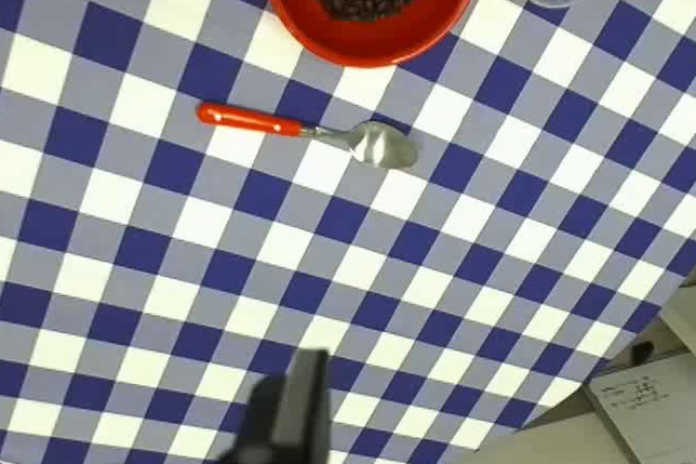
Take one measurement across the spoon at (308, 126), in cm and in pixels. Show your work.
True size ≈ 17.9 cm
Endpoints: (219, 103), (416, 154)
Size in the image = √((416 − 219)² + (154 − 103)²) = 203 px
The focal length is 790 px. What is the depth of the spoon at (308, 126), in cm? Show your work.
Depth = focal length × true size / size in the image = 790 × 17.9 / 203 = 69.7 cm
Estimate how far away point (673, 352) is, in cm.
227.5
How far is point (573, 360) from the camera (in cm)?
94.2
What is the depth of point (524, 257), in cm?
83.1
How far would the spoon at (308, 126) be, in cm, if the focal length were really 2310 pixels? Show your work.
Depth = focal length × true size / size in the image = 2310 × 17.9 / 203 = 203.7 cm
